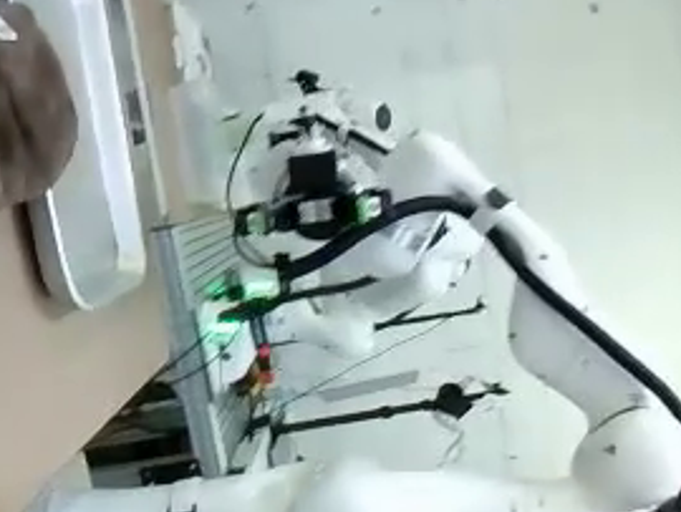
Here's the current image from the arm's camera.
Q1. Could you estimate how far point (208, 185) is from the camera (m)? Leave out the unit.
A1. 2.39

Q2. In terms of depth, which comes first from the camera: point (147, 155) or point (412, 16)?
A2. point (147, 155)

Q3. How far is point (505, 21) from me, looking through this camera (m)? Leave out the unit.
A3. 3.68

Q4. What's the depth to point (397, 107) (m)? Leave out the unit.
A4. 3.77

